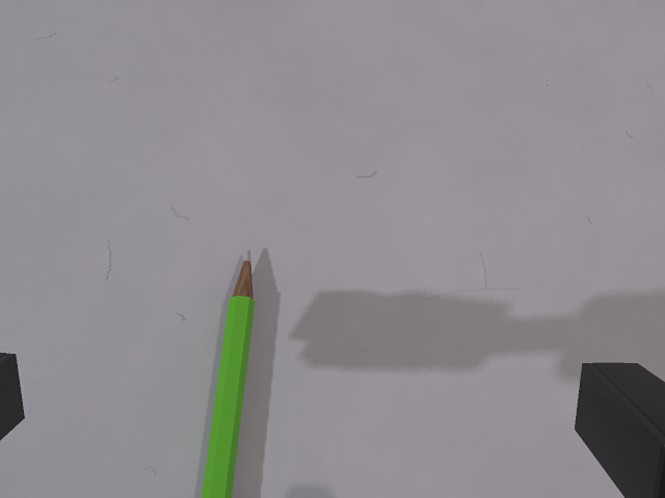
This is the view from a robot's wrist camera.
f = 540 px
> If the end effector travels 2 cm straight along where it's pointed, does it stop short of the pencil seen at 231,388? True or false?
True.
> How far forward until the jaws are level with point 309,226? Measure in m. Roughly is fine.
0.10 m.
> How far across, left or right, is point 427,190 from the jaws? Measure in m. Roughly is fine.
Right by 0.04 m.
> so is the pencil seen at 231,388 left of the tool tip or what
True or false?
True.
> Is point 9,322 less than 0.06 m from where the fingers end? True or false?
False.
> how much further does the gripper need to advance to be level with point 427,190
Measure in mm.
120 mm.
